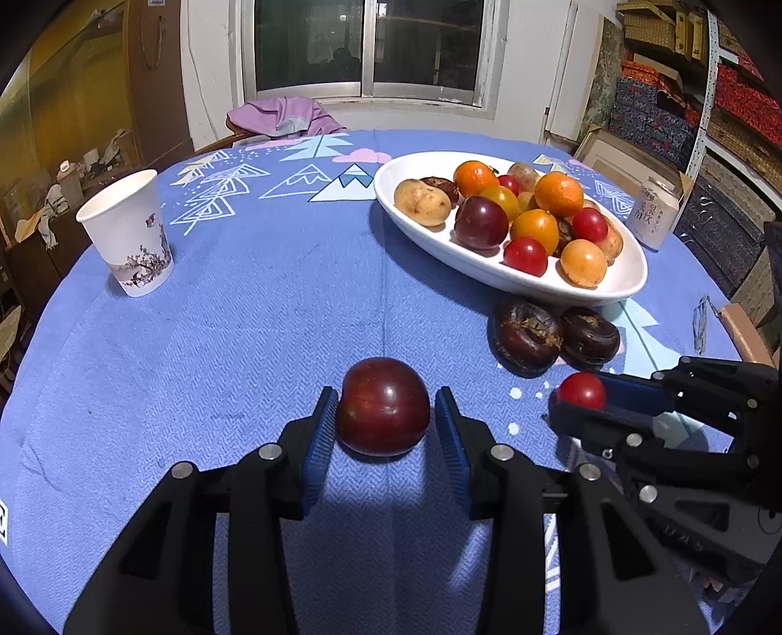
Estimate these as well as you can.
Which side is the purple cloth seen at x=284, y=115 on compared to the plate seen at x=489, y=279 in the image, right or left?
left
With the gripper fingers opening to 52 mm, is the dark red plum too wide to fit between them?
No
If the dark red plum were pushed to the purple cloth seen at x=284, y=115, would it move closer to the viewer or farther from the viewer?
farther
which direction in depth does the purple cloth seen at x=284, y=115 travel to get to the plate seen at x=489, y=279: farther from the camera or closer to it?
closer
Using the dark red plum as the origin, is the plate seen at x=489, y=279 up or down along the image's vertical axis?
up
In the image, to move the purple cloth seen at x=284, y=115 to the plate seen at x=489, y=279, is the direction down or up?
down
